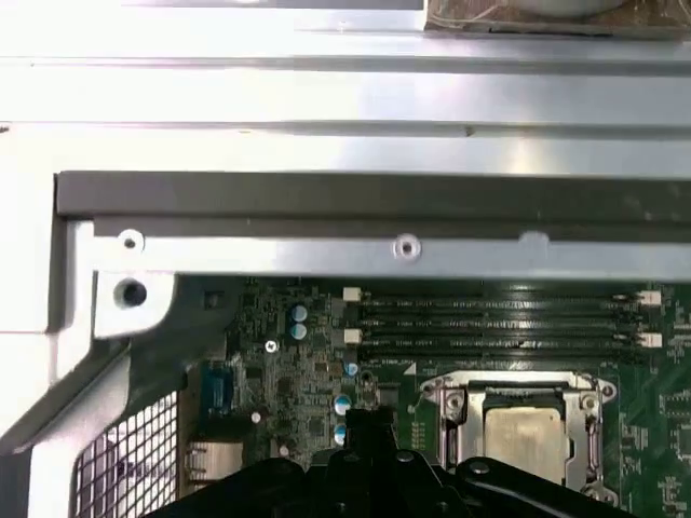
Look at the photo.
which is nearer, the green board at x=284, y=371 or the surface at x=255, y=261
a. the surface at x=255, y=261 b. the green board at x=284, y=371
a. the surface at x=255, y=261
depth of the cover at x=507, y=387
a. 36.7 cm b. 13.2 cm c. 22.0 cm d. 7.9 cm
c. 22.0 cm
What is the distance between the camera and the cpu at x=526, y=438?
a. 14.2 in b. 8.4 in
b. 8.4 in
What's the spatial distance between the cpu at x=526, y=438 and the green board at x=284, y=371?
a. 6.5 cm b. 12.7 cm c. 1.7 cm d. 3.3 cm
b. 12.7 cm
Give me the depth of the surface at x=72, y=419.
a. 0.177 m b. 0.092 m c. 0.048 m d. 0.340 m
b. 0.092 m
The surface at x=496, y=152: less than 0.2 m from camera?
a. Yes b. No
b. No
